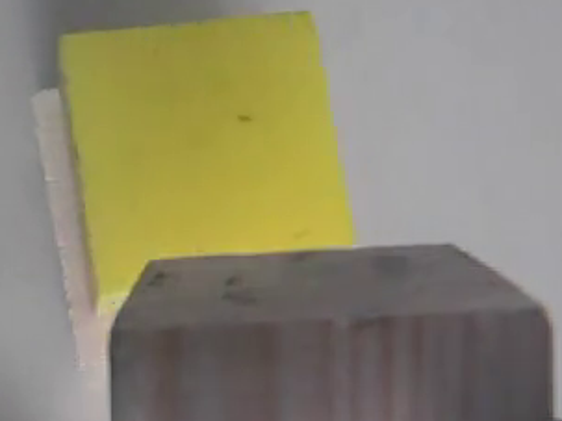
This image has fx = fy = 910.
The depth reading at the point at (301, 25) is nine inches.
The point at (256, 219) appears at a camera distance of eight inches.
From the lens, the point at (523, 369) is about four inches away.
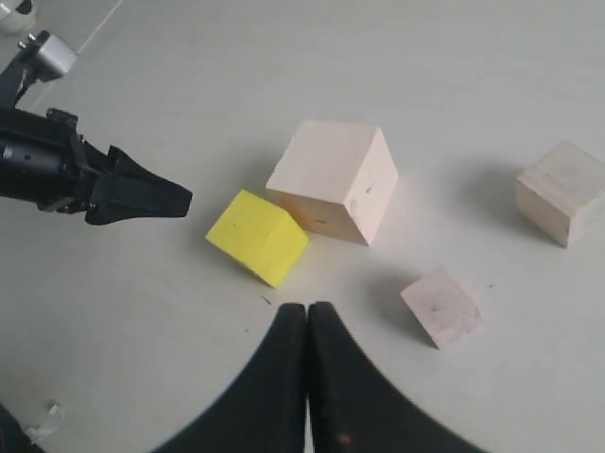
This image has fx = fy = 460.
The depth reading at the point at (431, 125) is nineteen inches.
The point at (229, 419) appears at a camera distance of three inches.
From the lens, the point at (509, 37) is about nineteen inches away.
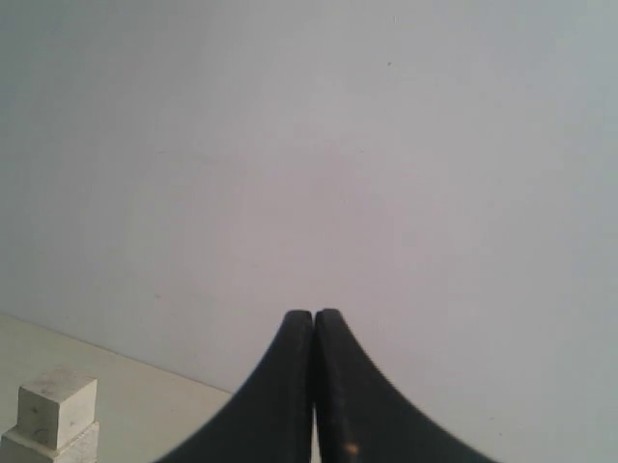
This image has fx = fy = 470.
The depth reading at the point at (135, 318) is thirty-two inches.
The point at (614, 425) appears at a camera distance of twenty-three inches.
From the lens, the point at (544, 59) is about twenty-two inches away.
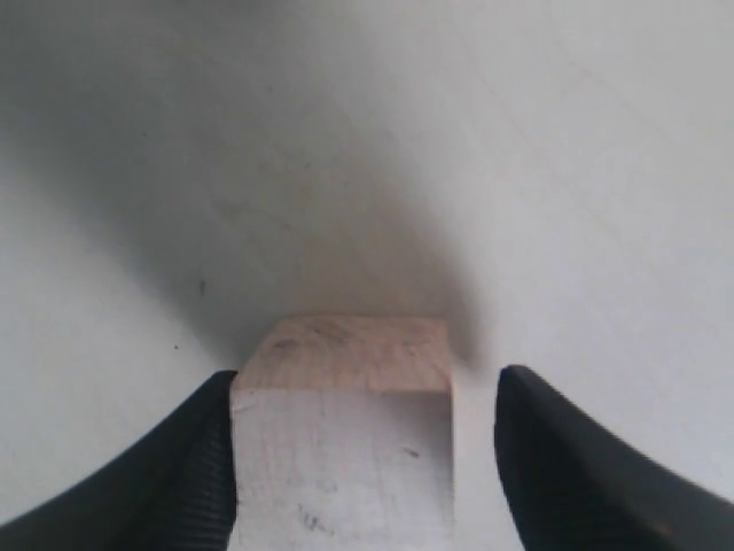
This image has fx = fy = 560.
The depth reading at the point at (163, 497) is three inches.
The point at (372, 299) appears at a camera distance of five inches.
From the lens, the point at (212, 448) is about four inches away.
